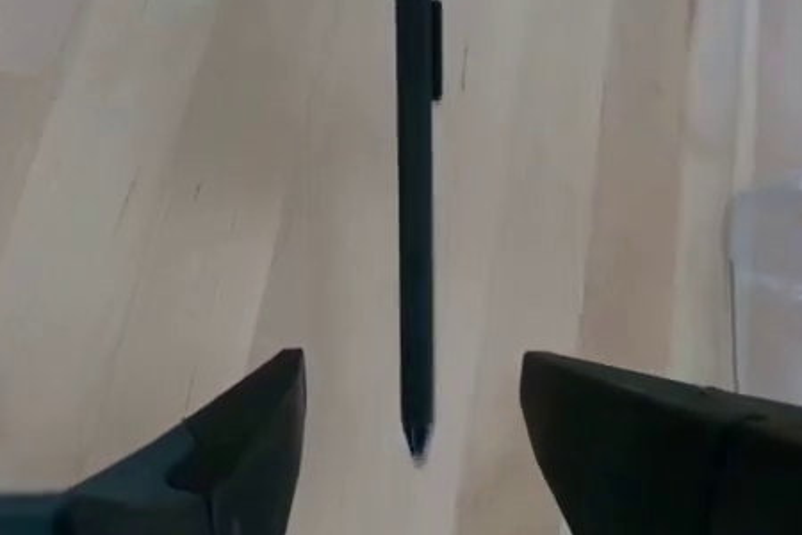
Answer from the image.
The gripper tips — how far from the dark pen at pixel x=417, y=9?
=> approximately 11.2 cm
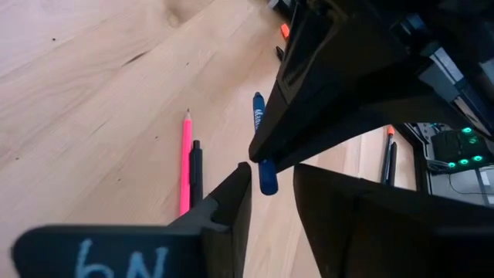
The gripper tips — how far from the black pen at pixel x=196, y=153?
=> approximately 13.0 cm
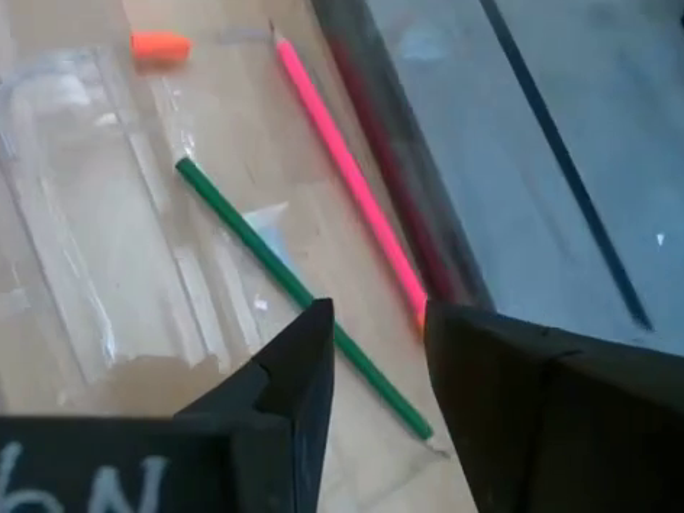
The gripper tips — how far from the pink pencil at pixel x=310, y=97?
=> approximately 16.6 cm
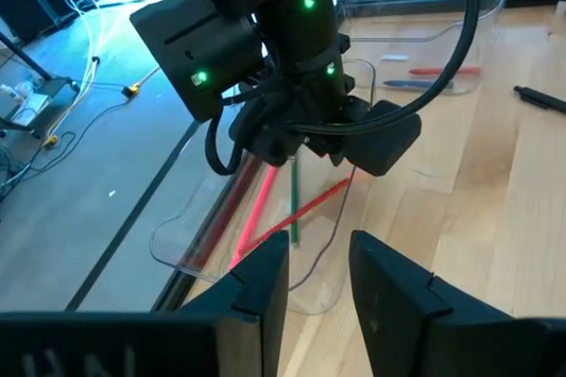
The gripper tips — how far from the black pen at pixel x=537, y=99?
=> approximately 39.2 cm
